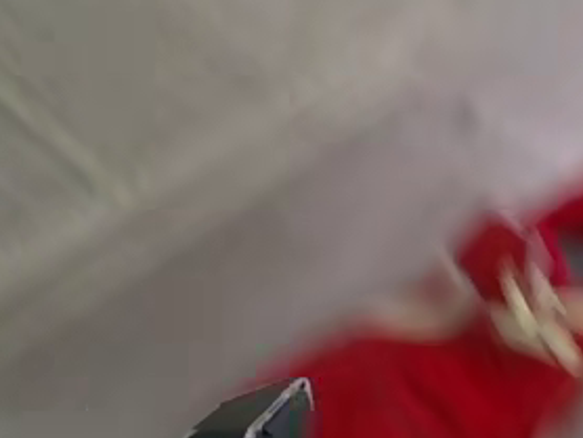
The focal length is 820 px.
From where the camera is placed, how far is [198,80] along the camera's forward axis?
0.324m

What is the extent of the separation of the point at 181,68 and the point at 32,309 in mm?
116

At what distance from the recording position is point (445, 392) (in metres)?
0.208

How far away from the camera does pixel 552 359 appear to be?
21.1 centimetres

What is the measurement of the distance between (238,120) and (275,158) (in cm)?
2.1

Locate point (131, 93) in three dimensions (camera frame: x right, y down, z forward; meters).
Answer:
(-0.056, -0.044, 0.313)

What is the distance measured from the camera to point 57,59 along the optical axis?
31.7 cm

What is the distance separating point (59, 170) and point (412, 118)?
0.134 m

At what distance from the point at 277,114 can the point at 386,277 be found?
7.9 centimetres

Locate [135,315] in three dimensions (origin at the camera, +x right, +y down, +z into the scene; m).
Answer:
(-0.046, 0.029, 0.255)

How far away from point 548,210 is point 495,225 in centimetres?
2.2

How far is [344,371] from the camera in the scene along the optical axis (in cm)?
21.3

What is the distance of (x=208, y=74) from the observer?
32.7 cm

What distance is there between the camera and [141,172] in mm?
290

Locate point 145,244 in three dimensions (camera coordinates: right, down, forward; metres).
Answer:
(-0.045, 0.008, 0.271)

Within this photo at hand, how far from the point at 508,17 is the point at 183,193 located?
195mm

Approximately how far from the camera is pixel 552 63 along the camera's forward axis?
0.380 meters

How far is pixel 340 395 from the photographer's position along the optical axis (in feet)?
0.682
